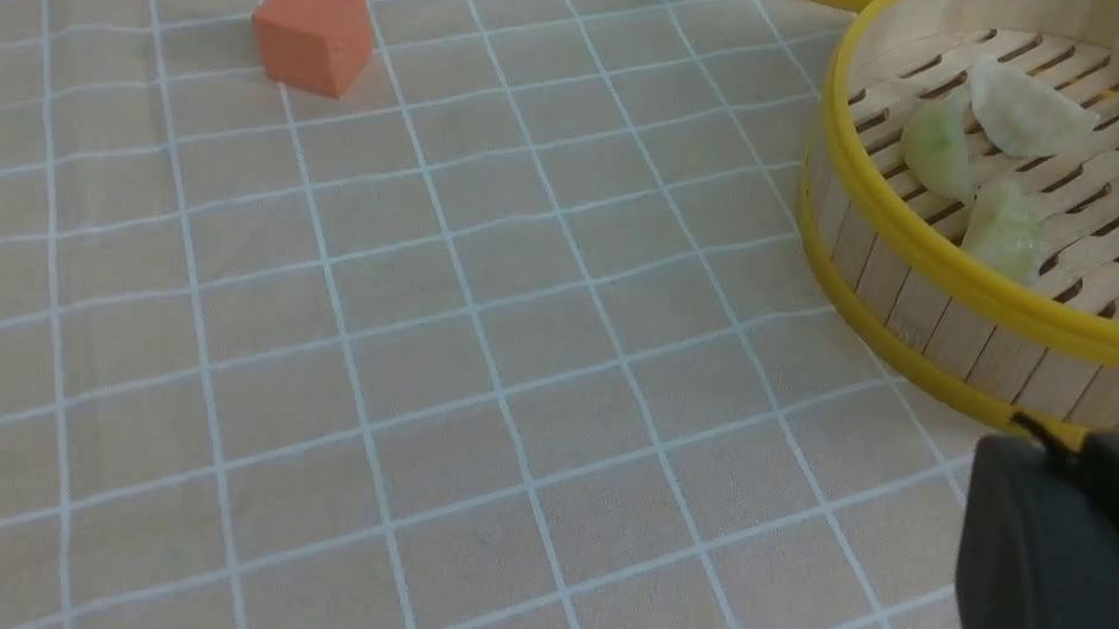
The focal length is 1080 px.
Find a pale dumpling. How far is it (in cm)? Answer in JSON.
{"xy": [938, 160], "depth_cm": 45.0}
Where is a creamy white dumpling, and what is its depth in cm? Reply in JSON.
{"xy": [1034, 122], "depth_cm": 48.4}
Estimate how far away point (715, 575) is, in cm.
36.3
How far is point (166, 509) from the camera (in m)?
0.355
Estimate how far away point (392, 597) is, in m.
0.344
